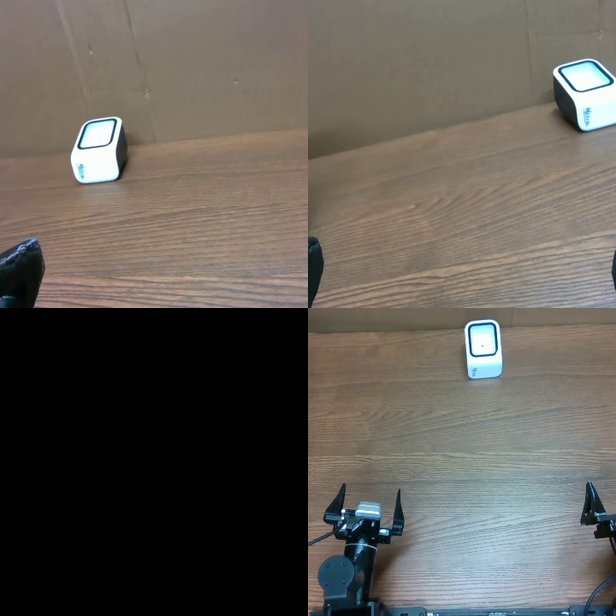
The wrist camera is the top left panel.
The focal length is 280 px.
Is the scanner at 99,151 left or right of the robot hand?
Left
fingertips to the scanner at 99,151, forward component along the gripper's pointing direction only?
Approx. 0.400 meters
